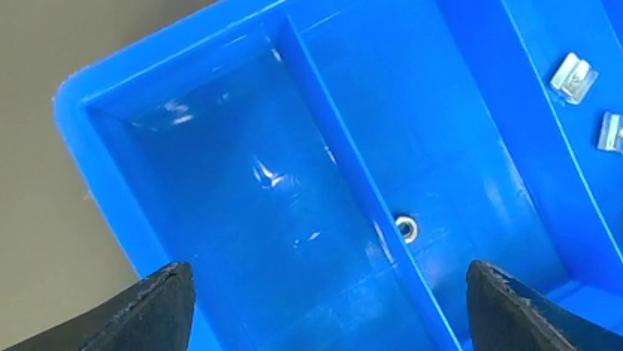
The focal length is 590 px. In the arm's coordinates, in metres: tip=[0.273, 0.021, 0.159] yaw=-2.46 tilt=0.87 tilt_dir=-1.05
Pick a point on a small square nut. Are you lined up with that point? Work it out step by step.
Small square nut: at (574, 79)
Where the gripper would land, going straight down: (280, 237)
Error right in the picture ≈ 0.152 m
Error up in the picture ≈ 0.079 m
Picture right, in the arm's axes = (cos(yaw), sin(yaw)) = (cos(-2.46), sin(-2.46)) = (-0.777, -0.630)
Picture up, in the arm's axes = (-sin(yaw), cos(yaw)) = (0.630, -0.777)
Move = error right × picture right + error up × picture up = 0.152 × (-0.777, -0.630) + 0.079 × (0.630, -0.777) = (-0.068, -0.157) m
Target = tip + move = (0.273, 0.021) + (-0.068, -0.157) = (0.205, -0.136) m
Distance to move = √((-0.068)² + (-0.157)²) = 0.171 m
Lined up (within 0.02 m)? 0.171 ≥ 0.02, so no
